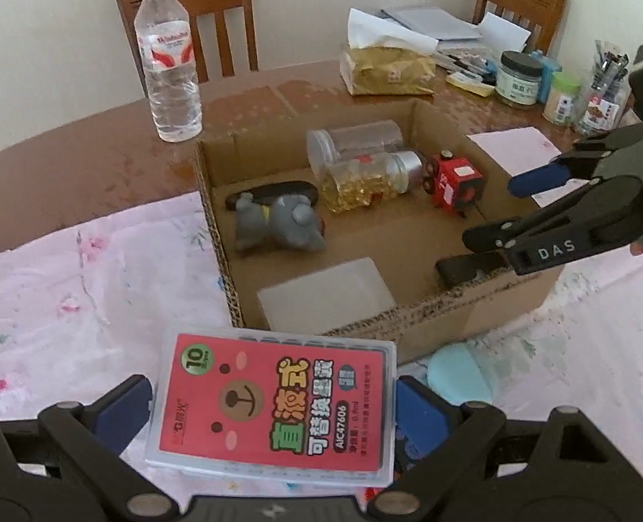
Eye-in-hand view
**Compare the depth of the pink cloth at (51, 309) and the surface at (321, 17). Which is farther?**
The surface at (321, 17).

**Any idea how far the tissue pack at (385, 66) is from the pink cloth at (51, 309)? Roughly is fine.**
Approx. 20 in.

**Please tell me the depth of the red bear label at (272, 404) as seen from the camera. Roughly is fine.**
Approx. 5 in.

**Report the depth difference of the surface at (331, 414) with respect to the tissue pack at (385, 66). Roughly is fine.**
Approx. -16 in.

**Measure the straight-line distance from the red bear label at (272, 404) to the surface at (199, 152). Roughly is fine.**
Approx. 11 in.

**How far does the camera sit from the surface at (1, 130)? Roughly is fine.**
Approx. 39 in.

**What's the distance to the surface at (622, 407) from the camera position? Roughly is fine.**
Approx. 10 in.

